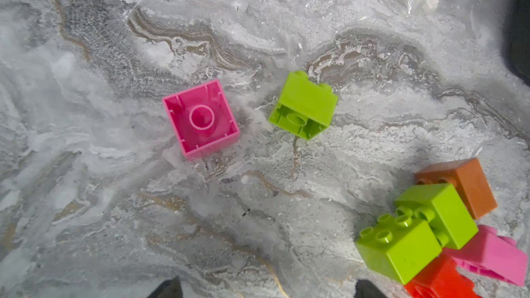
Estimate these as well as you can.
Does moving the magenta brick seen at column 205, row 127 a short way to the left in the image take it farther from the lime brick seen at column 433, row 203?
Yes

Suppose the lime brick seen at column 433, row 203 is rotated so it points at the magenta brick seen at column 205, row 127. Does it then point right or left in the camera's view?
Left

